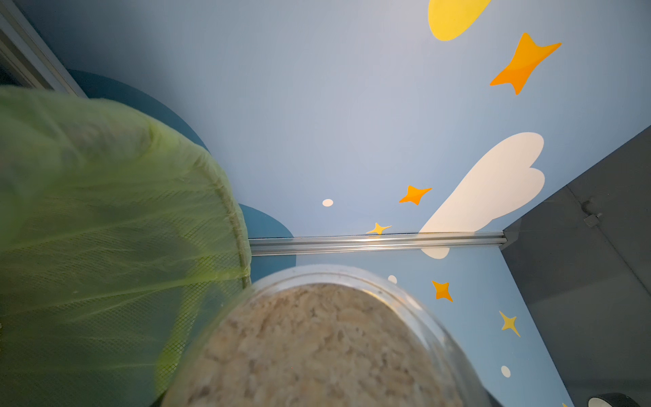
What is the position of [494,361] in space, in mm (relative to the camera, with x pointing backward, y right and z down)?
(-523, 400, 304)

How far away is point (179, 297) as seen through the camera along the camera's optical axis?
0.218m

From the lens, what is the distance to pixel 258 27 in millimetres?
241

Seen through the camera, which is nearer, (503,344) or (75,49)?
(75,49)

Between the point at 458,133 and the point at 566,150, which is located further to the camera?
the point at 566,150

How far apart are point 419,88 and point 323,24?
147mm

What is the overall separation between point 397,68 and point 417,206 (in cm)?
31.4

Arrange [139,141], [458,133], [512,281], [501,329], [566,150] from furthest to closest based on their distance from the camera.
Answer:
[512,281], [501,329], [566,150], [458,133], [139,141]

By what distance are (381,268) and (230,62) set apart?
51.4 centimetres

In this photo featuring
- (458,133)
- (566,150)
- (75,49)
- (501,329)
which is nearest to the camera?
(75,49)

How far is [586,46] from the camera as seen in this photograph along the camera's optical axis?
0.907ft

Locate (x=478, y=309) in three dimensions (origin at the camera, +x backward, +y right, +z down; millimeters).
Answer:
(-575, 398, 211)

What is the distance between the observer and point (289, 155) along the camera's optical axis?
383mm

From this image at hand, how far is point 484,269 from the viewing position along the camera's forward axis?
2.068 feet

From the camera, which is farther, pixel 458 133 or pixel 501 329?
pixel 501 329

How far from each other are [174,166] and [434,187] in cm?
47.5

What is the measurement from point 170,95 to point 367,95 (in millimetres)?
257

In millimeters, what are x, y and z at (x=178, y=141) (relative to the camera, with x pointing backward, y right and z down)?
(-119, -75, -38)

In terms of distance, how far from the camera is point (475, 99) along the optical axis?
32.4 cm

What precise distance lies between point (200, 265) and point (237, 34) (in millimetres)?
229

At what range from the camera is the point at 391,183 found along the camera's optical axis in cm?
45.7

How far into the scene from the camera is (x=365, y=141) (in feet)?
1.209

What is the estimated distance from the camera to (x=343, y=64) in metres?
0.274
